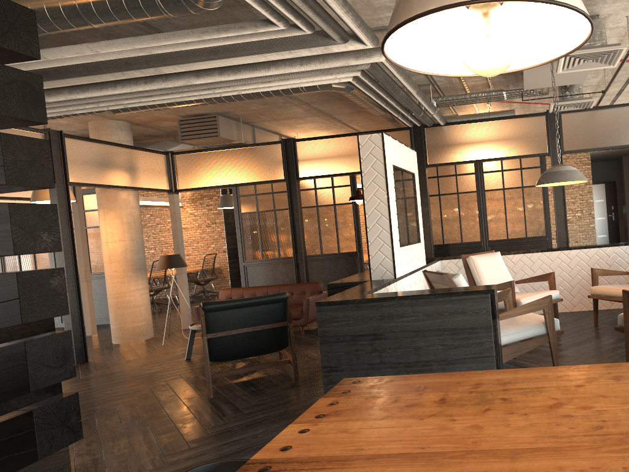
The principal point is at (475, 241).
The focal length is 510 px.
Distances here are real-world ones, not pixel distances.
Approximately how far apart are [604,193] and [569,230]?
2.94 m

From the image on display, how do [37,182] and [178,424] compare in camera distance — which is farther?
[178,424]

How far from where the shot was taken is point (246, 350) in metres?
4.47

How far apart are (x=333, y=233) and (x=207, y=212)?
605cm

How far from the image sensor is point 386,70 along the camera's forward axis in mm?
5923

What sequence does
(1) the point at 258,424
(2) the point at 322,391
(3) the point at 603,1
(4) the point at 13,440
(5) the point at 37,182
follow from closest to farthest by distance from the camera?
(4) the point at 13,440
(5) the point at 37,182
(1) the point at 258,424
(2) the point at 322,391
(3) the point at 603,1

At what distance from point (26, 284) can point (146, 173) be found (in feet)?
16.9

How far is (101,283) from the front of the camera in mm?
9229

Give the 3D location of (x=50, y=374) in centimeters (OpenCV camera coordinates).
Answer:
(-248, 78, 297)

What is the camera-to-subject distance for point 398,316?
3.30 m

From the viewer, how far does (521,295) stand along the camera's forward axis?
17.6 feet

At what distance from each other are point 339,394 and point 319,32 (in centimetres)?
321

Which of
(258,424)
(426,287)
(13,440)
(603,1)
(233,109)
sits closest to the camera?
(13,440)

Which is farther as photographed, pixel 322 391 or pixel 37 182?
pixel 322 391

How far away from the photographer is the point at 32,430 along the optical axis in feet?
9.34

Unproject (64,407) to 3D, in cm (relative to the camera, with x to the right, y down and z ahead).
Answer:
(-245, 99, 305)

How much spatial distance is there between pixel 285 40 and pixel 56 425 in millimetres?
2924

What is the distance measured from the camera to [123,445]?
3339 millimetres

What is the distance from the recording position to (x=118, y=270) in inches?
279

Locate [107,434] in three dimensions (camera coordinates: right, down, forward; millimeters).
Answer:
(-2586, 1353, 3583)

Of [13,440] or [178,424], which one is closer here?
[13,440]

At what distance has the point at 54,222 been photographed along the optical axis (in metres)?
3.08

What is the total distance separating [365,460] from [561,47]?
0.91 metres
